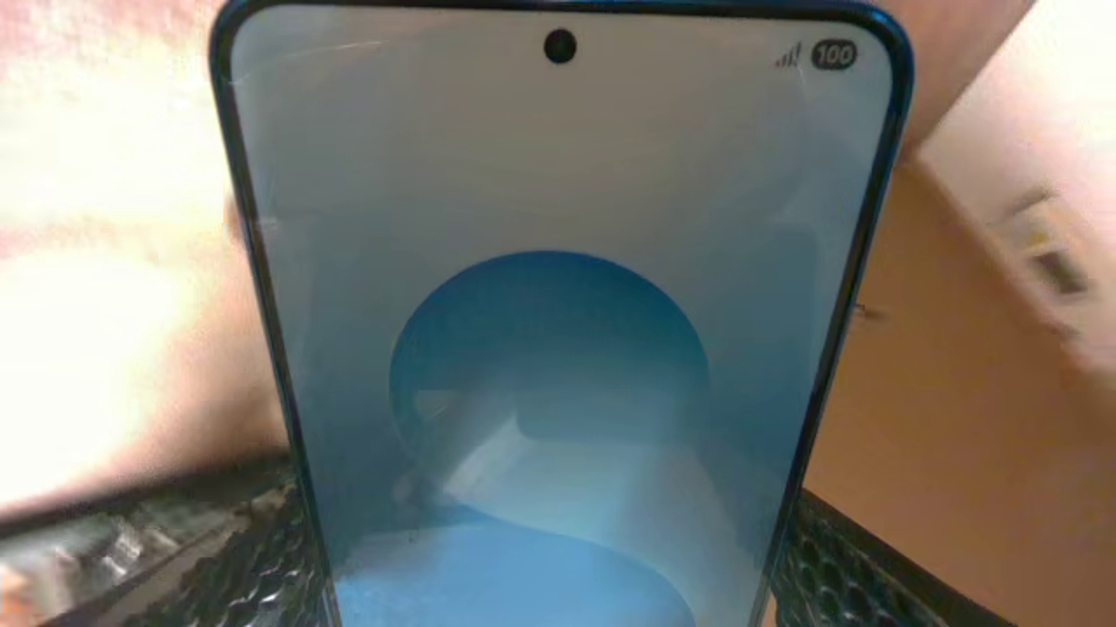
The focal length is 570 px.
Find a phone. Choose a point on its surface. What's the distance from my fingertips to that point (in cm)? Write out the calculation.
Where the fingertips would meet: pixel (553, 515), depth ~ 9.5 cm
Phone: pixel (560, 183), depth ~ 6.2 cm
Ahead = object depth - fingertip depth = 6.2 - 9.5 = -3.3 cm
Right of the fingertips ~ 0.1 cm
Down from the fingertips ~ -4.8 cm
Distance = sqrt(ahead**2 + right**2 + down**2) = sqrt((-3.3)**2 + 0.1**2 + (-4.8)**2) = 5.8 cm
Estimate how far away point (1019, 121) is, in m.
0.546
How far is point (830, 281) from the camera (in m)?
0.066
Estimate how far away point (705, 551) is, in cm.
8.5
